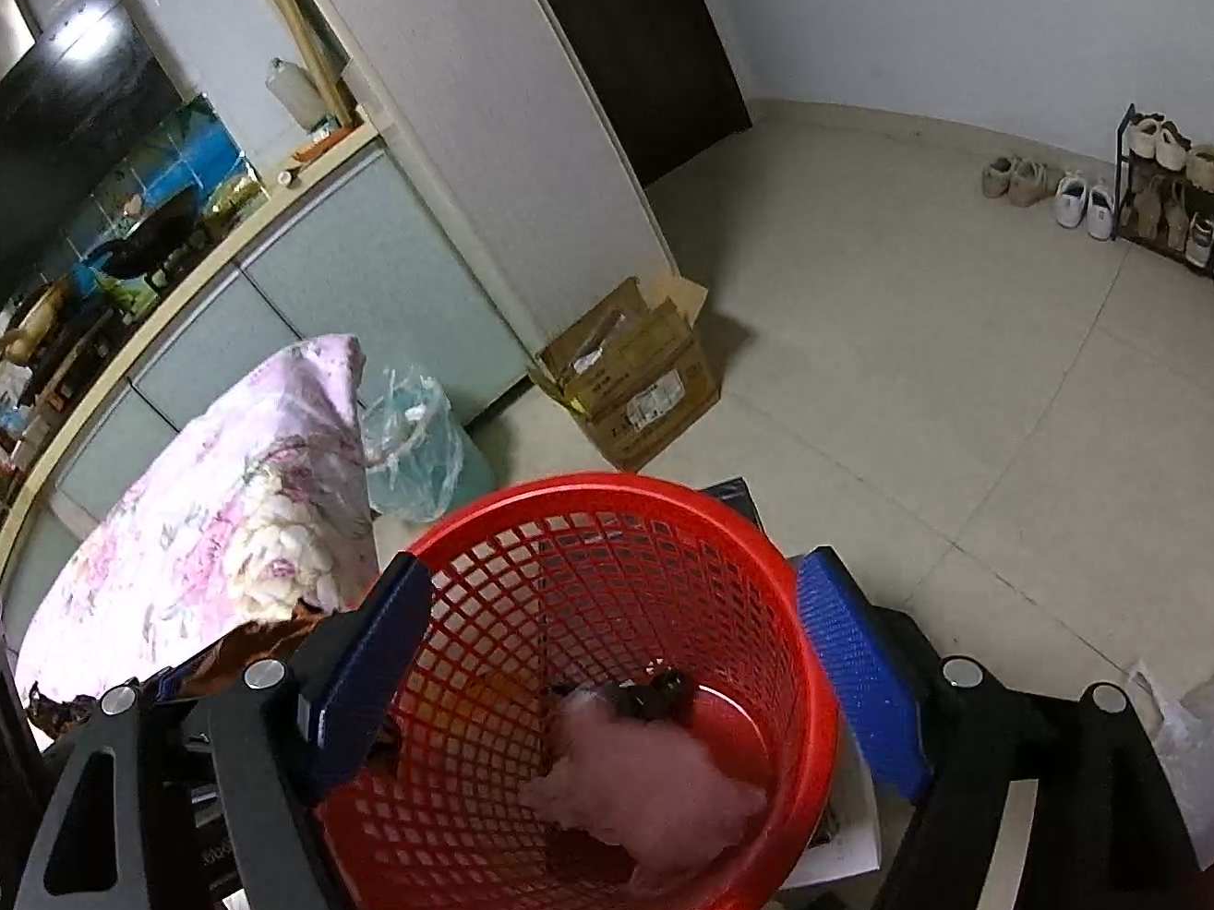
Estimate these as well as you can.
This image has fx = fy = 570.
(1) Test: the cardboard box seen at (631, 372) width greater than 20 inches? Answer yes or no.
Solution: No.
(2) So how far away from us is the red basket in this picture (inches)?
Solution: Its depth is about 10 inches.
